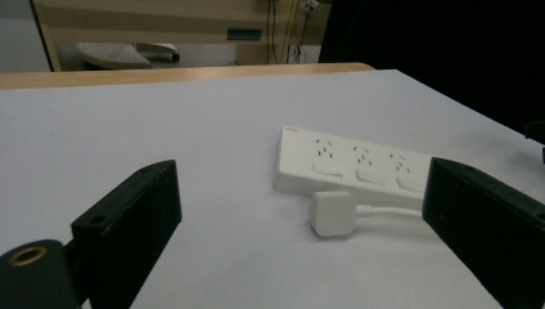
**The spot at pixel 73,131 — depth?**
Roughly 29 centimeters.

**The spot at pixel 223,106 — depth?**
Roughly 39 centimeters.

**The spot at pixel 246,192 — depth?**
Roughly 27 centimeters.

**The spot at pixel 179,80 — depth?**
Roughly 47 centimeters.

